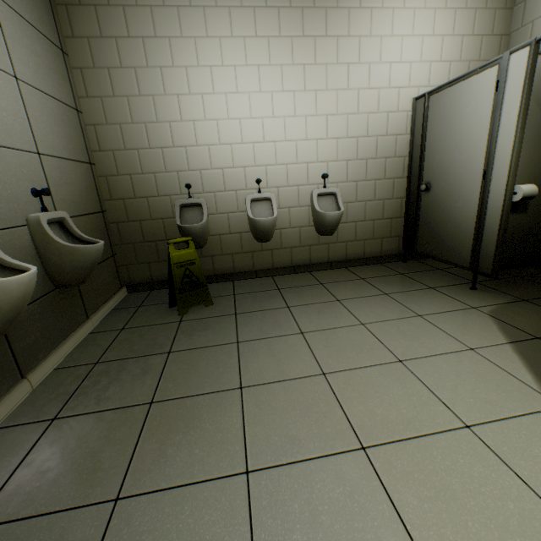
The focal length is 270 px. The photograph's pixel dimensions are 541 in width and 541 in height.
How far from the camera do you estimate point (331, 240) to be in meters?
3.53

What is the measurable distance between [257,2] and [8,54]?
87.8 inches

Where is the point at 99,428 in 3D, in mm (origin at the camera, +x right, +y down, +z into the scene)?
(-863, 799, 1363)

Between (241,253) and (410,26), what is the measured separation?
10.3 ft

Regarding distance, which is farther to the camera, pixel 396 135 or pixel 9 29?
pixel 396 135

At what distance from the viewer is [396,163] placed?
3377 mm

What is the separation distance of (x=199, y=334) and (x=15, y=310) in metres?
1.15

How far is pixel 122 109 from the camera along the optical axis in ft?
9.14

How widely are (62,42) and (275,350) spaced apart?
3378 mm

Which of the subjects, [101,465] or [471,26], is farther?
[471,26]

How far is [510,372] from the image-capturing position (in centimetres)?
153

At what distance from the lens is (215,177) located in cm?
310

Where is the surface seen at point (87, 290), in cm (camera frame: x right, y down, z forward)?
(-166, 18, 246)

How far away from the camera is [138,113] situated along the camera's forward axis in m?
2.82

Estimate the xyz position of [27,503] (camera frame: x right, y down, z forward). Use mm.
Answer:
(-941, 901, 1047)

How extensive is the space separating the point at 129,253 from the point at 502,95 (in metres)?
3.85

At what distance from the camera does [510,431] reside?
119 cm

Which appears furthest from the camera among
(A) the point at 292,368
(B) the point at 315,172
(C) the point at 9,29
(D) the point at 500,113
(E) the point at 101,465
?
(B) the point at 315,172

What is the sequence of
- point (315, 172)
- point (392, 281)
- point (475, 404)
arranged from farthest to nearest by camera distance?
point (315, 172) → point (392, 281) → point (475, 404)

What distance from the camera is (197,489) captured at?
1052 mm

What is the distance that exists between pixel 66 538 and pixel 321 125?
363 centimetres

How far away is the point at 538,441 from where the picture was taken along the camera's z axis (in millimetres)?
1134
